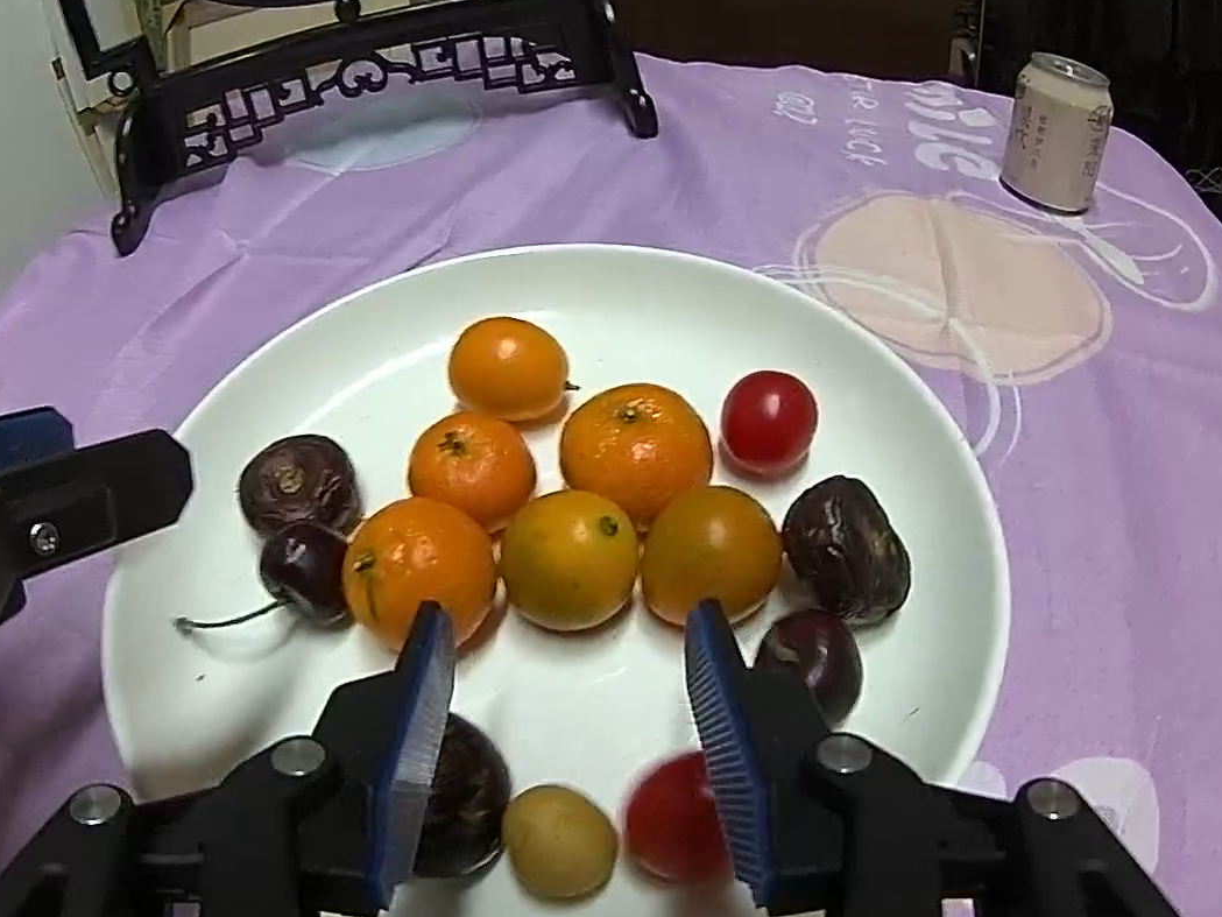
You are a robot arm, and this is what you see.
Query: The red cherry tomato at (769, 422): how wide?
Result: approximately 3.0 cm
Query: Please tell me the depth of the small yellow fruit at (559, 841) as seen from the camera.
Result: approximately 13.2 cm
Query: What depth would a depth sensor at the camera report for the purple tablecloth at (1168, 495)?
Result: approximately 19.8 cm
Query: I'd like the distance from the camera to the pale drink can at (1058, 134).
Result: approximately 32.0 cm
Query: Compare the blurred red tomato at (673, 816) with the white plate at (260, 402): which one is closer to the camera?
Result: the blurred red tomato
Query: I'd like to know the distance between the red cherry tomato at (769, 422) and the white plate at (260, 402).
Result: approximately 17.4 cm
